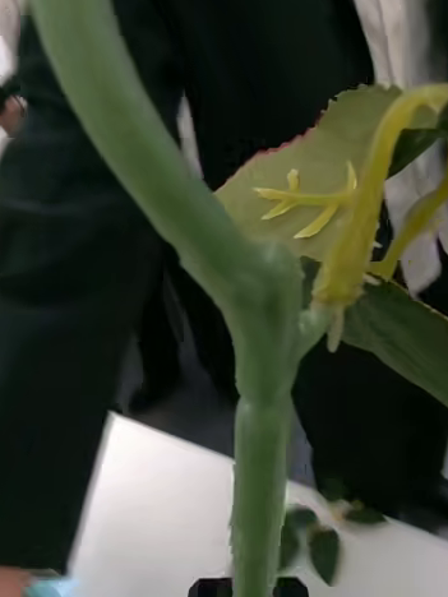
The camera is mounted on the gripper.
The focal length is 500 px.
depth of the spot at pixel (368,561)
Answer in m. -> 0.441 m
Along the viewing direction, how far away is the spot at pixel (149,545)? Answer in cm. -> 51.1 cm
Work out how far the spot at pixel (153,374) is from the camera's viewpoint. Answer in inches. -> 73.5 in
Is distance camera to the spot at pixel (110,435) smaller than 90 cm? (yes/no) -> yes
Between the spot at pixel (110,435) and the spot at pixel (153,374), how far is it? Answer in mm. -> 1186 mm
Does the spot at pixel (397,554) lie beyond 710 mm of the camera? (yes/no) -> no
